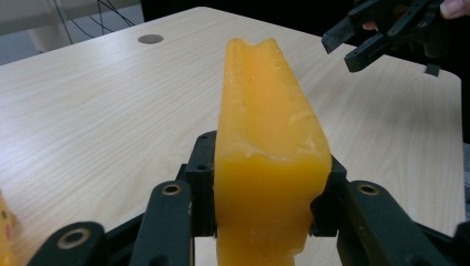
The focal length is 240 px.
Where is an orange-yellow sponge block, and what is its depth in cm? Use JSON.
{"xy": [273, 157], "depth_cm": 6.5}
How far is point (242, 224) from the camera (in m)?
0.075
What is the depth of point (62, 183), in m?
0.220
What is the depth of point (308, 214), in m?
0.074
